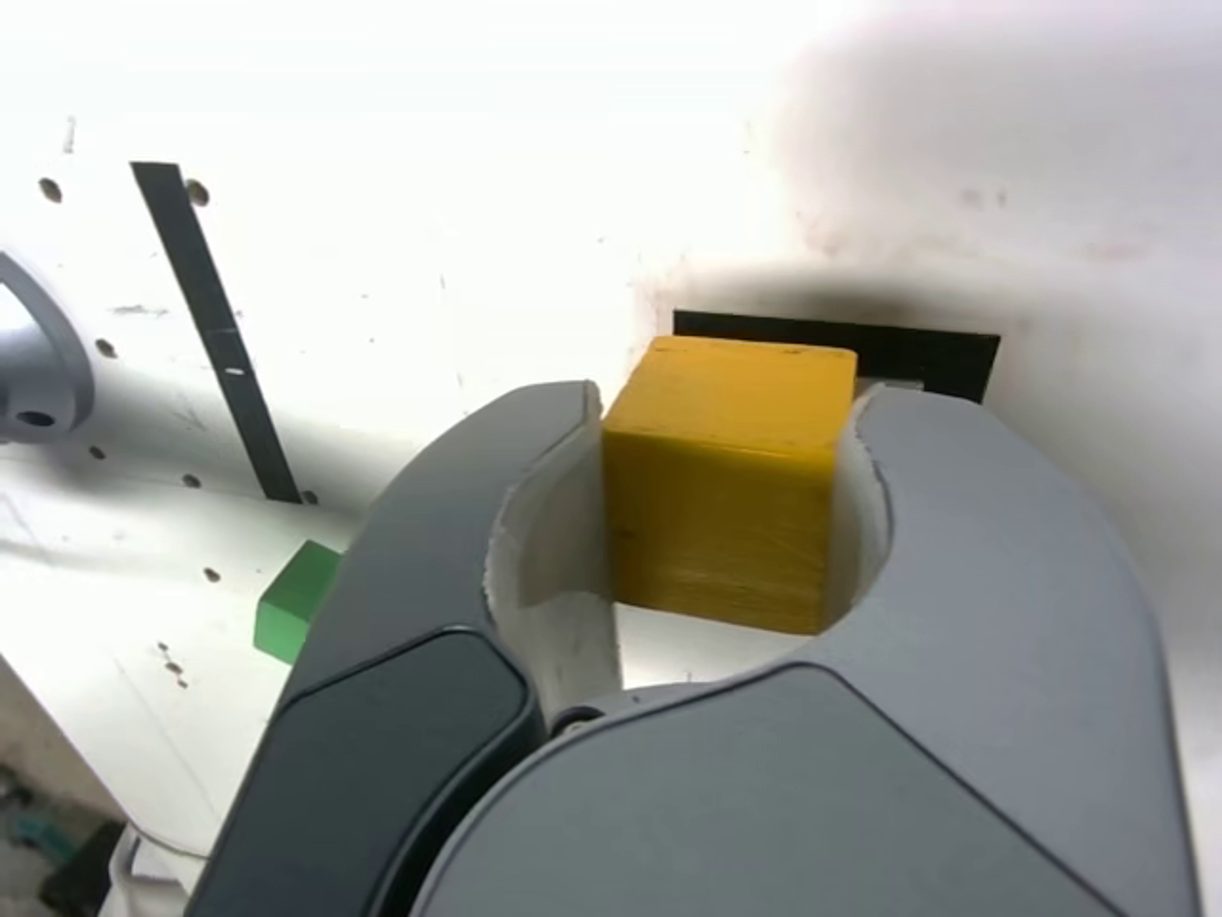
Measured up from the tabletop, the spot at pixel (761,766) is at 18.5 cm.
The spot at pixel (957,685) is 17.5 cm above the tabletop.
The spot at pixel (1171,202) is 0.0 cm above the tabletop.
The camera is 21.8 cm above the tabletop.
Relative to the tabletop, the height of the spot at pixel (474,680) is 17.9 cm.
